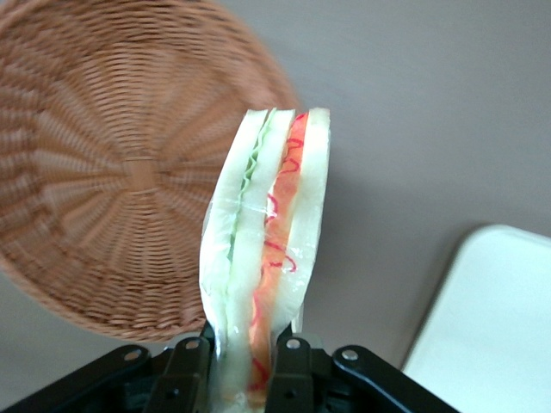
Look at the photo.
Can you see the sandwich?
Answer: yep
